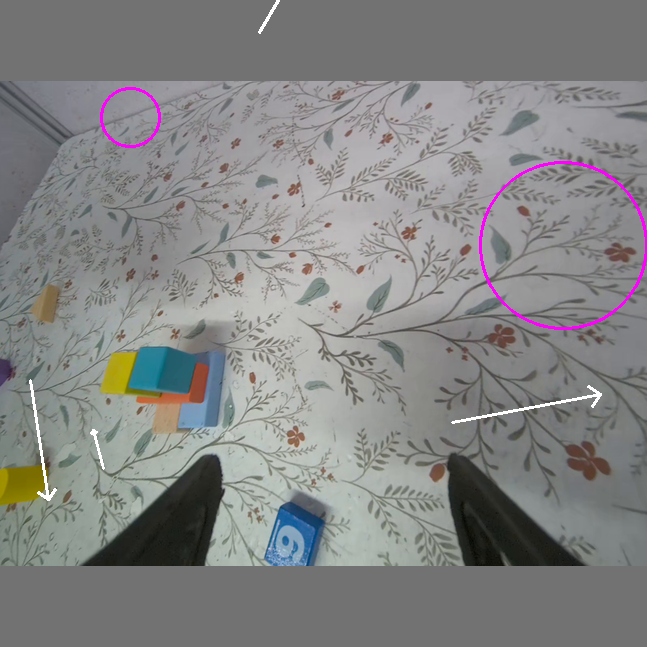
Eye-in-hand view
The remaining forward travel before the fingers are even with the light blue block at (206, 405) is 11.1 cm.
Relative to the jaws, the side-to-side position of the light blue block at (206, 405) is 10.5 cm left.
